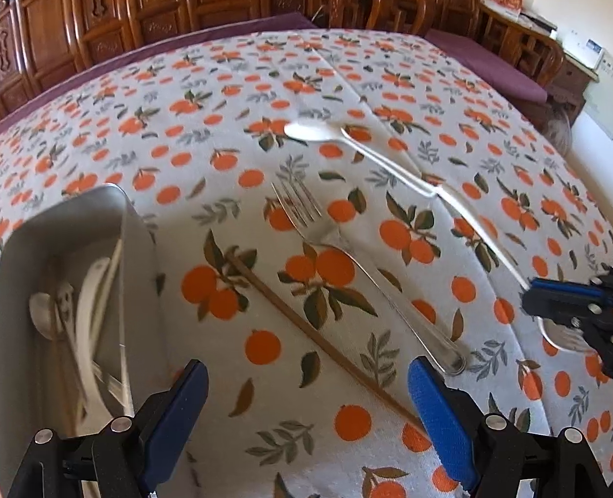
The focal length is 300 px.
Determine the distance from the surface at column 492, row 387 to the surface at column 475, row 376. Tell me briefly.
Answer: My estimate is 0.016 metres.
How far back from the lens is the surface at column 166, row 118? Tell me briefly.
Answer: Close to 0.297 metres.
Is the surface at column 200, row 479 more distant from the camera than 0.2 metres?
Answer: no
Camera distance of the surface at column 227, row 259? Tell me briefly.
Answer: I'd say 0.198 metres.
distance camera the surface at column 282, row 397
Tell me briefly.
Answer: Roughly 0.151 metres.
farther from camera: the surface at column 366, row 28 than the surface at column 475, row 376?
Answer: yes
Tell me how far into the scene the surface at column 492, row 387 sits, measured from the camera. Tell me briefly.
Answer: The camera is 0.153 metres from the surface at column 492, row 387.
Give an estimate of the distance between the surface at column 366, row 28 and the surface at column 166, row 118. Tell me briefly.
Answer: ~0.605 metres
